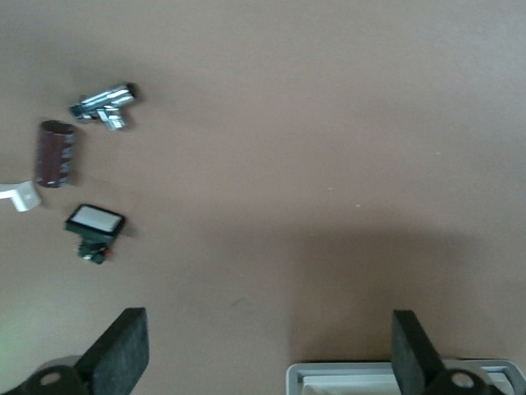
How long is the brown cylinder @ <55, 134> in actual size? 6.5 centimeters
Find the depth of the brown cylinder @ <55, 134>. 38.5 centimeters
